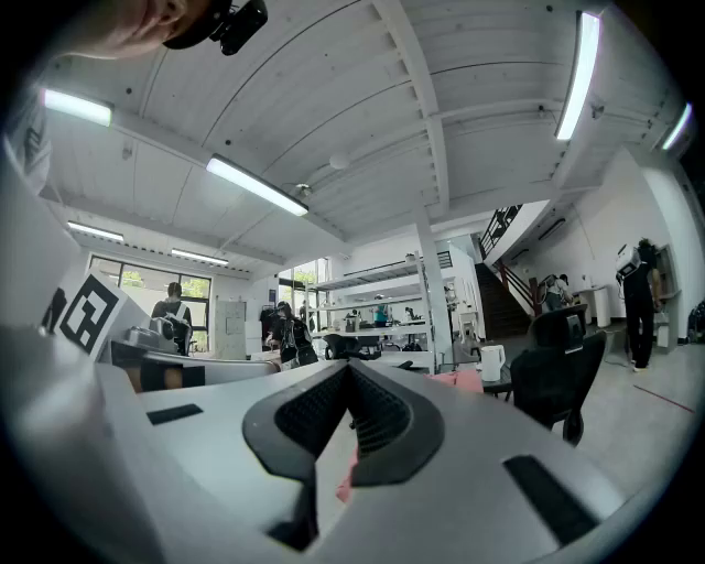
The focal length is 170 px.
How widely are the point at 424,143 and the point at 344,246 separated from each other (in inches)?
90.59

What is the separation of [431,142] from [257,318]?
224.33 inches

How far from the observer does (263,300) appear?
5.22m

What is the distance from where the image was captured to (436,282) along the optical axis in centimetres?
225.5

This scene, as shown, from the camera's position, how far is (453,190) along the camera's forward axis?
212.9 cm

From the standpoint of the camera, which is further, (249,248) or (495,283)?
(495,283)

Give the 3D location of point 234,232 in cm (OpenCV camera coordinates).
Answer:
(-226.8, -86.9, 275.0)

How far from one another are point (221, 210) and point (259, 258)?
161.5 cm

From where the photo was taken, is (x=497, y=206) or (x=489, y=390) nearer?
(x=489, y=390)

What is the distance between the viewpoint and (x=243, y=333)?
4163 millimetres

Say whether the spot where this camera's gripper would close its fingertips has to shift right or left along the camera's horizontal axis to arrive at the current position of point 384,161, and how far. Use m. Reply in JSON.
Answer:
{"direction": "right", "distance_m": 0.394}

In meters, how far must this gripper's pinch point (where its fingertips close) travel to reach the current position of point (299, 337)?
2.21

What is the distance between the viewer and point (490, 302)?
412.0 centimetres

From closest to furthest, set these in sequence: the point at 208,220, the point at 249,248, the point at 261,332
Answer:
1. the point at 208,220
2. the point at 249,248
3. the point at 261,332

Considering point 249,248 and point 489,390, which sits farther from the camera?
point 249,248

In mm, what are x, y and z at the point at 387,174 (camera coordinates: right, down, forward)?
(450, -1323, 1897)

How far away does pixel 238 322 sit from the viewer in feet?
13.55

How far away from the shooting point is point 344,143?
1.44 meters

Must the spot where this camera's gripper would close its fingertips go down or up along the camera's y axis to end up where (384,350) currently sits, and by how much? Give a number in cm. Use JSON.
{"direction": "down", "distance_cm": 121.5}

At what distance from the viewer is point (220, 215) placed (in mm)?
2197

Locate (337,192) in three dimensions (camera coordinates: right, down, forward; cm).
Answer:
(-20.0, -120.3, 216.8)

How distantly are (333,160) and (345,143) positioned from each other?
1.023ft

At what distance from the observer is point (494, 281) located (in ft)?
15.95

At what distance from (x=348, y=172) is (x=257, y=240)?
8.026 ft

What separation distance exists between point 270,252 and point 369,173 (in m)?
3.05

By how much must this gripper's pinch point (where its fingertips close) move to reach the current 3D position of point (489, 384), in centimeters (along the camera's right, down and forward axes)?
(97.1, 69.7, 73.6)

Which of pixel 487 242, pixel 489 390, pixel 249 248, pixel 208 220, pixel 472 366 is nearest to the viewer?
pixel 489 390
